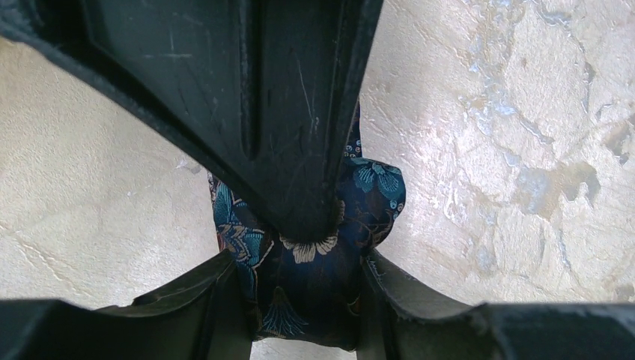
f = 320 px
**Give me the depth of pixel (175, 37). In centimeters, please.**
~6.8 cm

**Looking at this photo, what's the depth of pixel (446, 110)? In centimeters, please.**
~16.5 cm

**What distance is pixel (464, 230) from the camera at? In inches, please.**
~6.5 in

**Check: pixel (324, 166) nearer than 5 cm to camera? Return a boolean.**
false

